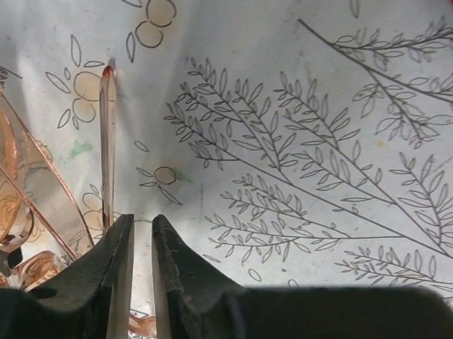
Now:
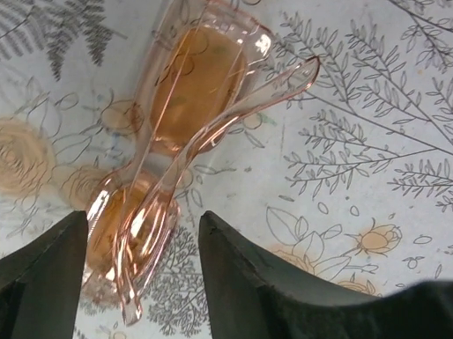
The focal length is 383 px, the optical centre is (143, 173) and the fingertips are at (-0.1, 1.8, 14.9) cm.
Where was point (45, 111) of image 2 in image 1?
out of view
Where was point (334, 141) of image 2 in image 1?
[264, 209]
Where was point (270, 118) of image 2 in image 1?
[185, 175]
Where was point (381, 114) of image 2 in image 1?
[325, 188]
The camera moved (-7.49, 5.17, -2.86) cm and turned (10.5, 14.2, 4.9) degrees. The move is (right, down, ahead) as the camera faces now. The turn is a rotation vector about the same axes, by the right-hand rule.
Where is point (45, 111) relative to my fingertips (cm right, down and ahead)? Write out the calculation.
In image 1: out of view, so can't triangulate
Depth by eye ≈ 17.2 cm
Right of the camera = (x − centre x) × depth / focal length = (45 − 143) × 17.2 / 383 = -4.4 cm
Down from the camera = (y − centre y) × depth / focal length = (111 − 173) × 17.2 / 383 = -2.8 cm
Offset = (right, down, depth) − fingertips = (-4.4, -2.8, 17.2) − (-0.1, 1.8, 14.9) = (-4.3, -4.6, 2.3) cm
Would closing now pinch that exact spot? no
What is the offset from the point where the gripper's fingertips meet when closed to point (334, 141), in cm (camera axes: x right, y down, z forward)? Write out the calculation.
In image 1: (264, 209)
Lens distortion: small
With the camera's turn undone = (264, 209) rotated by (-10.5, -14.2, -4.9) degrees = (173, 272)
Disparity in x = 173 − 334 = -161 px
Pixels from centre = 173 − 143 = 30 px
Depth = (focal length × move right − pixels from centre × move ahead) / disparity = (383 × (-7.49) − 30 × (-2.86)) / (-161) = (-2868.67 − (-85.8)) / (-161) = -2782.87 / (-161) = 17.3 cm
Right of the camera = (x − centre x) × depth / focal length = (334 − 143) × 17.3 / 383 = 8.6 cm
Down from the camera = (y − centre y) × depth / focal length = (141 − 173) × 17.3 / 383 = -1.4 cm
Offset = (right, down, depth) − fingertips = (8.6, -1.4, 17.3) − (-0.1, 1.8, 14.9) = (8.7, -3.2, 2.4) cm
Would closing now pinch that exact spot? no
